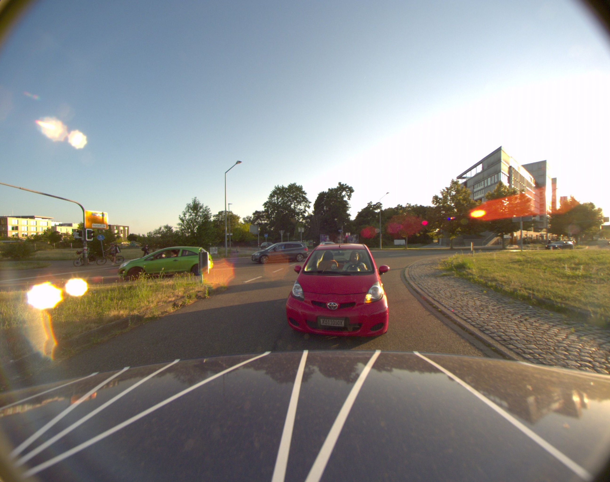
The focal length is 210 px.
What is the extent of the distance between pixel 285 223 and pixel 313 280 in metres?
69.4

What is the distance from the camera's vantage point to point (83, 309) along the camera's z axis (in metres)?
4.86

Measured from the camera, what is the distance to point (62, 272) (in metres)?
15.1

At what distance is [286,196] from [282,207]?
346 cm

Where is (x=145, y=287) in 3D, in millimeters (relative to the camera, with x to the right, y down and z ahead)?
(-5007, 1372, 6678)

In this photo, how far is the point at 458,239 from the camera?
63.2 metres

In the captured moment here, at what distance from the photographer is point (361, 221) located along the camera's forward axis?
219 ft

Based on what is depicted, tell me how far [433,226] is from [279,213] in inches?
1609

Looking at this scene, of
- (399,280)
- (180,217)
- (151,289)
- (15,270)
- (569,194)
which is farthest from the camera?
(569,194)

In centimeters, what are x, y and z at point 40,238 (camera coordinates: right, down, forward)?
(-9530, -181, 7679)

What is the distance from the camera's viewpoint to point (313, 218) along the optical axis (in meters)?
56.0

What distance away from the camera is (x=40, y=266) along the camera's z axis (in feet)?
58.8

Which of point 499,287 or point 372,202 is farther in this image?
point 372,202

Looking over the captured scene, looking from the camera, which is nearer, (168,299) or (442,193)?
(168,299)

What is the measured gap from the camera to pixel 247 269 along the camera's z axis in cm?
1368

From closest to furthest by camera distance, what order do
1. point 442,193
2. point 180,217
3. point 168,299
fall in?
point 168,299 → point 180,217 → point 442,193

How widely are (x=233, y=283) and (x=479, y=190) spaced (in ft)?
315

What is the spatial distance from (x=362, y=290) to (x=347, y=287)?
25 centimetres

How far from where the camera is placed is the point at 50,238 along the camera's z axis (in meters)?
79.2

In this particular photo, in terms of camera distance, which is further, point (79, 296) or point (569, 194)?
point (569, 194)

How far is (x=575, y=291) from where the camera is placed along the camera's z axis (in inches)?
203

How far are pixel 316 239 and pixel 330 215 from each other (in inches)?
264

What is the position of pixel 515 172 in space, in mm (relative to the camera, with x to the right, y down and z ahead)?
(71002, -24049, 72610)
